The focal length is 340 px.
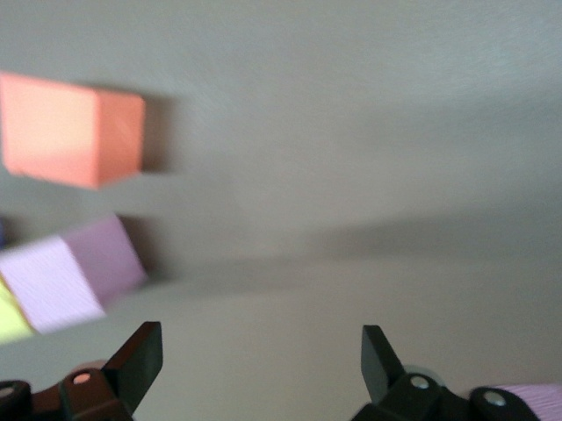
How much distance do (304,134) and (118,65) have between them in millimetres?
147

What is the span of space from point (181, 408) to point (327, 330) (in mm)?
173

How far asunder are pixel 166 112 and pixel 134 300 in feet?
0.56

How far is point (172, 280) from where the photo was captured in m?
0.30

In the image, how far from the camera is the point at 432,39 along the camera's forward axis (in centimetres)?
22.4

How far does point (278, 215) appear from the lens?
26.9cm

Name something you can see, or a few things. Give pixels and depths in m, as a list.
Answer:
- orange block (70, 127): 0.208 m
- loose pink block (74, 281): 0.234 m

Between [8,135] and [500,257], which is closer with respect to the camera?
[8,135]

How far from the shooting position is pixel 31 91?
0.667 feet

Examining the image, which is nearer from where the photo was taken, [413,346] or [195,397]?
[413,346]

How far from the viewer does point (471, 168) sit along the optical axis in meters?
0.24

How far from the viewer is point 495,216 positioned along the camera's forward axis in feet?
0.82

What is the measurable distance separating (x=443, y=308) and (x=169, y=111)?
0.27 metres

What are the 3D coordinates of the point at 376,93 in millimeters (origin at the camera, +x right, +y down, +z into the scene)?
(65, -85, 237)

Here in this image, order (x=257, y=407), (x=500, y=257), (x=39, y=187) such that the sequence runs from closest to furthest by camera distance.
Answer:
(x=500, y=257)
(x=39, y=187)
(x=257, y=407)

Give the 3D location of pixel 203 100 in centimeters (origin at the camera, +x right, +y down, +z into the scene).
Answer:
(-6.0, -8.4, 25.1)

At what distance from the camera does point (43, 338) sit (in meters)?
0.33

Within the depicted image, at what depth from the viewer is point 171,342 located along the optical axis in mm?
315
